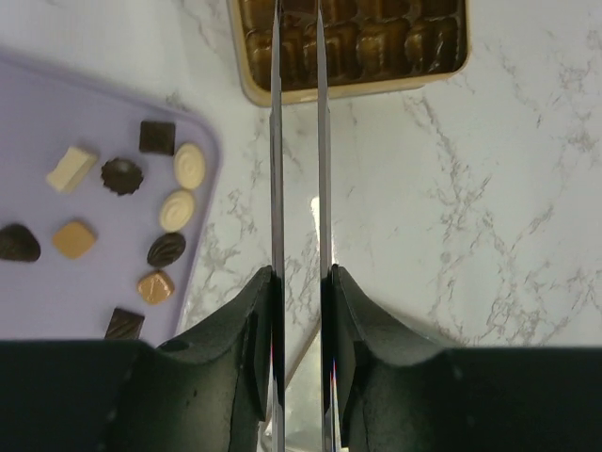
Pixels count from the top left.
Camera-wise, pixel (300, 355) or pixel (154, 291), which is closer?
Pixel (154, 291).
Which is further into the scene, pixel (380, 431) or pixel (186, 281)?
Pixel (186, 281).
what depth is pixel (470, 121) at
368 millimetres.
